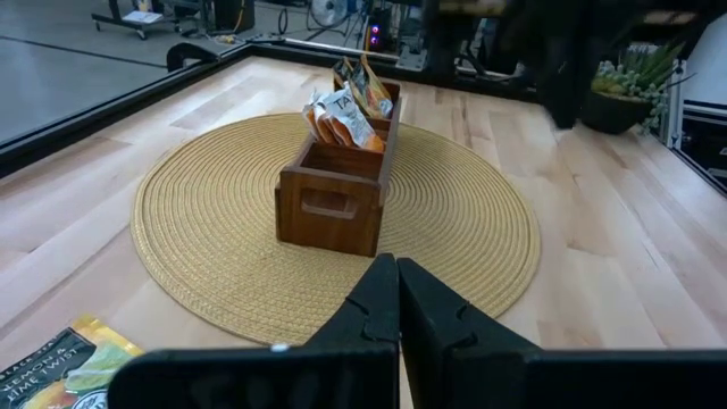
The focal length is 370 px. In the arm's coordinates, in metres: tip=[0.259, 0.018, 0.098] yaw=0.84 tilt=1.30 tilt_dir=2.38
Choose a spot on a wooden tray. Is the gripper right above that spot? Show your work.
Wooden tray: pixel (332, 197)
Spot straight below the gripper: below the picture
Gap right in the picture: about -0.028 m
Gap up in the picture: about 0.156 m
Picture right, in the arm's axes = (cos(yaw), sin(yaw)) = (cos(0.84), sin(0.84)) = (0.667, 0.745)
Picture up, in the arm's axes = (-sin(yaw), cos(yaw)) = (-0.745, 0.667)
Move = gap right * picture right + gap up * picture up = -0.028 * (0.667, 0.745) + 0.156 * (-0.745, 0.667) = (-0.135, 0.083) m
Target = tip + move = (0.259, 0.018) + (-0.135, 0.083) = (0.124, 0.101) m
Distance to move = sqrt((-0.135)^2 + 0.083^2) = 0.158 m
Lined up (within 0.02 m)? 0.158 >= 0.02, so no
